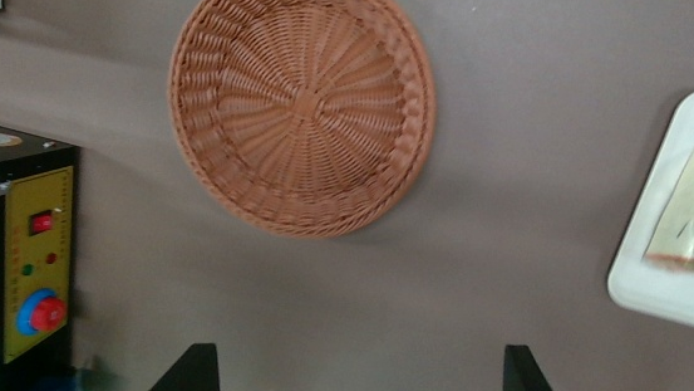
You're looking through the wrist camera. How would you move to aim straight at the basket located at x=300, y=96?
A) right by 100 millimeters, then down by 99 millimeters B) left by 100 millimeters, then up by 99 millimeters C) left by 100 millimeters, then down by 99 millimeters D) right by 100 millimeters, then up by 99 millimeters

B

Teleop check — nudging the hand 210 millimeters forward, would it still be short of the basket?
A) No B) Yes

B

